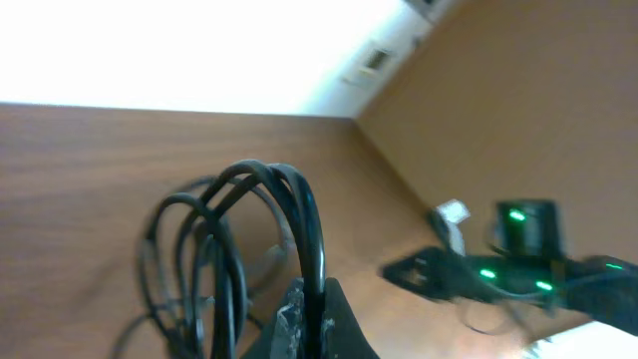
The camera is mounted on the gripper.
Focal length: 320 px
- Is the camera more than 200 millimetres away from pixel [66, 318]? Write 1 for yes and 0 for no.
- 1
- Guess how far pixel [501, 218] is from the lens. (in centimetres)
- In this image, the depth of pixel [501, 218] is roughly 40.4 centimetres.
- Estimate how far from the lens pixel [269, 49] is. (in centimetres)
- Pixel [269, 49] has a depth from the camera of 60.7 centimetres.
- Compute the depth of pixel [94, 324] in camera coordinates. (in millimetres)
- Seen from the camera, pixel [94, 324] lies at a depth of 309 millimetres.
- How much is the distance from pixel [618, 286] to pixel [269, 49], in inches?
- Taking depth into account, pixel [618, 286] and pixel [269, 49] are 23.7 inches apart.
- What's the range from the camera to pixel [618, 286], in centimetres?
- The estimated depth of pixel [618, 286] from the camera is 32.8 centimetres.
